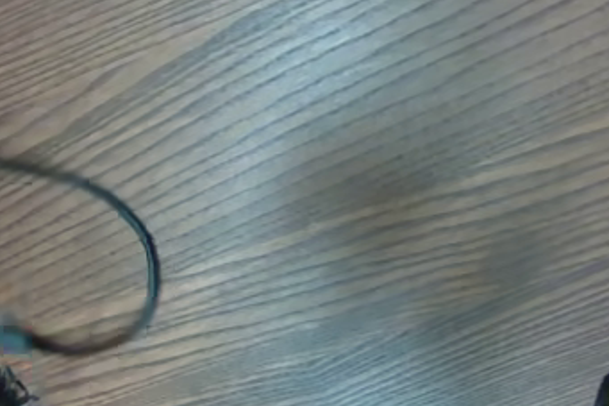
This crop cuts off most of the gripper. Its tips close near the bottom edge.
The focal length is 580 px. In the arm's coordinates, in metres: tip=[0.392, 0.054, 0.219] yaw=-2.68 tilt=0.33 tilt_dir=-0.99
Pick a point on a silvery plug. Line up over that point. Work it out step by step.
Silvery plug: at (6, 337)
Going straight down, the gripper lands at: (333, 209)
Error right in the picture ≈ -0.193 m
Error up in the picture ≈ -0.077 m
Picture right, in the arm's axes = (cos(yaw), sin(yaw)) = (cos(-2.68), sin(-2.68)) = (-0.895, -0.445)
Picture up, in the arm's axes = (-sin(yaw), cos(yaw)) = (0.445, -0.895)
Move = error right × picture right + error up × picture up = -0.193 × (-0.895, -0.445) + (-0.077) × (0.445, -0.895) = (0.138, 0.155) m
Goal = tip + move = (0.392, 0.054) + (0.138, 0.155) = (0.530, 0.209) m
Length of the move = √(0.138² + 0.155²) = 0.208 m
Lined up before moving (within 0.02 m)? 0.208 ≥ 0.02, so no
